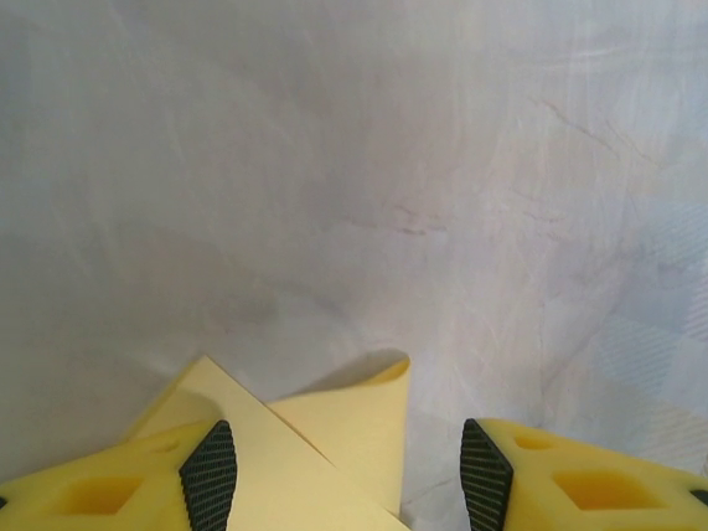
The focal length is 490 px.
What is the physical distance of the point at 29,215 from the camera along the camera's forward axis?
2.50 inches

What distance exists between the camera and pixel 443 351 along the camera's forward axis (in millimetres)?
139

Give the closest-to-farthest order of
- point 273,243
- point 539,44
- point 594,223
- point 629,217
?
point 273,243
point 539,44
point 594,223
point 629,217

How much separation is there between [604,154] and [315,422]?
142 millimetres

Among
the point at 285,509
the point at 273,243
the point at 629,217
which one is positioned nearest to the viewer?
the point at 273,243

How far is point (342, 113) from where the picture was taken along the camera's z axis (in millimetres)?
94

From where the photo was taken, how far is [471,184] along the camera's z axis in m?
0.13

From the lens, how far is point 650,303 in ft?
0.85

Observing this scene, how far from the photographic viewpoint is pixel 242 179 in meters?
0.08

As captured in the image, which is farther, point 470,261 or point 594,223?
point 594,223

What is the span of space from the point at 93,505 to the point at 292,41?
0.08 metres

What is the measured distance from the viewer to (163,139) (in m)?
0.07

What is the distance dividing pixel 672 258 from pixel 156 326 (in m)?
0.28

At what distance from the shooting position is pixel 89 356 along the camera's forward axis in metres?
0.07

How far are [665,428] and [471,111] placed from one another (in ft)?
1.15

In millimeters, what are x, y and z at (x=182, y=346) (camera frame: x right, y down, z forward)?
(-30, 14, 84)

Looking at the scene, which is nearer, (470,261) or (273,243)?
(273,243)

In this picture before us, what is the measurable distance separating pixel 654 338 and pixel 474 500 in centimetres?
24.6

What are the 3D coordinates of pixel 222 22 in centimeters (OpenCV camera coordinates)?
(-2.0, -3.8, 7.4)

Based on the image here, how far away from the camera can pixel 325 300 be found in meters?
0.10

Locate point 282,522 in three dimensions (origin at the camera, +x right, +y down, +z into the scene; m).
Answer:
(-0.017, 0.059, 0.111)

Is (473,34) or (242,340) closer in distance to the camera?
(242,340)

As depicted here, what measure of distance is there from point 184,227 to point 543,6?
114 mm
